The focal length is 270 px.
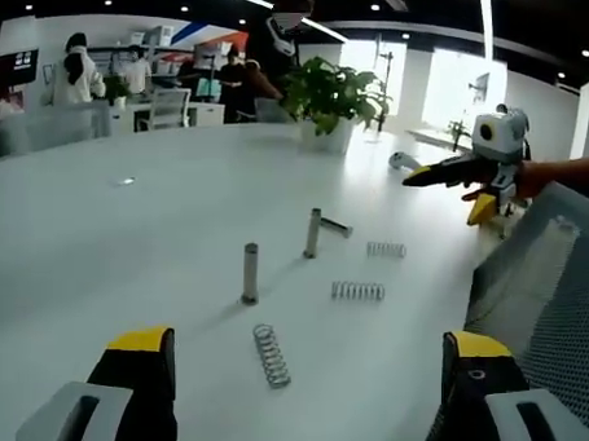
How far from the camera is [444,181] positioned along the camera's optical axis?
0.36 metres

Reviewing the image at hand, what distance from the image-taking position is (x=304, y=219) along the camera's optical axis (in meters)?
0.42

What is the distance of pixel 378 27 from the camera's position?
438.3cm

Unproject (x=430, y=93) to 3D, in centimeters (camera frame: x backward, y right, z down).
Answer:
(-433.4, 254.9, -240.2)

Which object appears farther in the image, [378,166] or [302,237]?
[378,166]

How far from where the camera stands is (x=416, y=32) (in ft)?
13.60

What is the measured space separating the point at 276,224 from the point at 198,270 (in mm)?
147

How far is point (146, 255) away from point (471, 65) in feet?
18.64

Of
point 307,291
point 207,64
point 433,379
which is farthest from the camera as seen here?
point 207,64

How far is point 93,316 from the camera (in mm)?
182

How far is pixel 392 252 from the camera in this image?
1.131 ft

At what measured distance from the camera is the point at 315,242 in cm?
31.1

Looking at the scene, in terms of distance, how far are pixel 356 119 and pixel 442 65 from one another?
16.007 feet

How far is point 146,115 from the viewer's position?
2.54 meters

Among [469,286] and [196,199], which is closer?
[469,286]

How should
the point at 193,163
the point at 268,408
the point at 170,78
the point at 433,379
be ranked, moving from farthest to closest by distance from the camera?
the point at 170,78 → the point at 193,163 → the point at 433,379 → the point at 268,408

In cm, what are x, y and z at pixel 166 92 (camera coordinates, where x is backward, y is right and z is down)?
(-241.2, -136.5, -130.3)

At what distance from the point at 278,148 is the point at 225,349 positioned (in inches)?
31.17

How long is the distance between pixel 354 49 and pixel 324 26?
2.940 feet

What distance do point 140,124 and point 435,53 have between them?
5168 mm

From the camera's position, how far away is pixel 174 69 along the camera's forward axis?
4392 mm

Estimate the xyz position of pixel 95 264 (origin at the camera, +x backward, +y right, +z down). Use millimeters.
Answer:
(-242, -222, 51)

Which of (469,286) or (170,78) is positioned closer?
(469,286)
